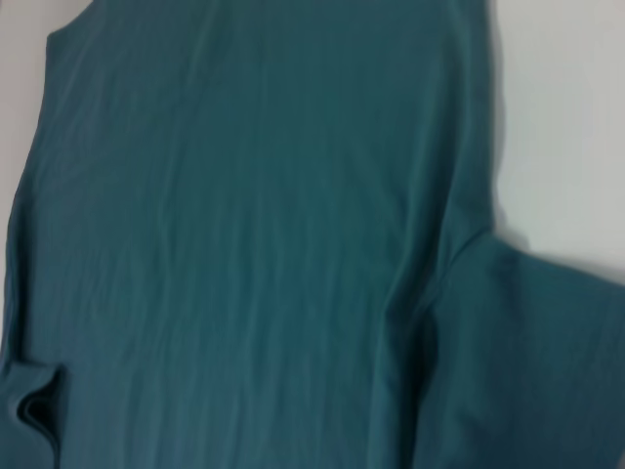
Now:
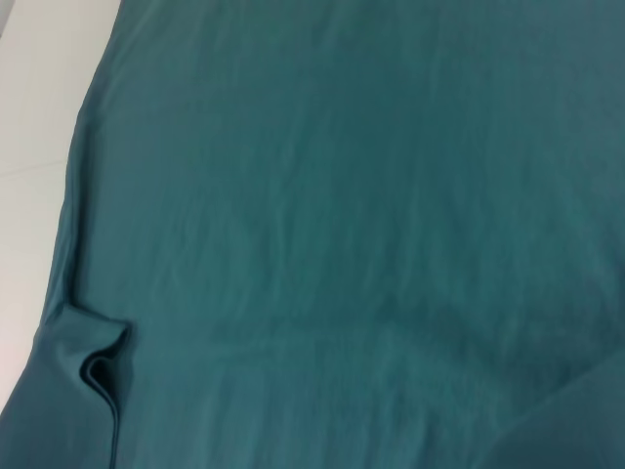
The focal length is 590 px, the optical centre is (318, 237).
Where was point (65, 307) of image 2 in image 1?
[13, 364]
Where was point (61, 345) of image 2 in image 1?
[10, 398]
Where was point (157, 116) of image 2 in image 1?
[74, 181]
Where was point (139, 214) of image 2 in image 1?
[65, 268]
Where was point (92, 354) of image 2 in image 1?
[26, 396]
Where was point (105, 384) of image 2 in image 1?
[44, 419]
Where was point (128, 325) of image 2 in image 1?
[60, 367]
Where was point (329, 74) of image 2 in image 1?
[193, 106]
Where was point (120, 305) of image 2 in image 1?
[55, 350]
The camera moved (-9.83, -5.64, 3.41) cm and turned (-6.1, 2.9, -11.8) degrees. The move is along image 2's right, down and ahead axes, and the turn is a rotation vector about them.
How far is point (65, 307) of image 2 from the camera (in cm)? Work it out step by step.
In image 1: (13, 364)
Lens distortion: small
With the camera's turn undone = (13, 364) rotated by (6.1, -2.9, 11.8) degrees = (-36, 234)
Disparity in x = -36 - 65 = -101 px
Pixels from centre = -36 - 318 = -354 px
Depth = (focal length · move right - pixels from centre · move ahead) / disparity = (590 · (-9.83) - (-354) · 3.41) / (-101) = (-5799.7 - (-1207.14)) / (-101) = -4592.56 / (-101) = 45.5 cm
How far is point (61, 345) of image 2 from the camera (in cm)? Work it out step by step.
In image 1: (10, 398)
Lens distortion: small
With the camera's turn undone = (10, 398) rotated by (6.1, -2.9, 11.8) degrees = (-44, 267)
Disparity in x = -44 - 61 = -105 px
Pixels from centre = -44 - 318 = -362 px
Depth = (focal length · move right - pixels from centre · move ahead) / disparity = (590 · (-9.83) - (-362) · 3.41) / (-105) = (-5799.7 - (-1234.42)) / (-105) = -4565.28 / (-105) = 43.5 cm
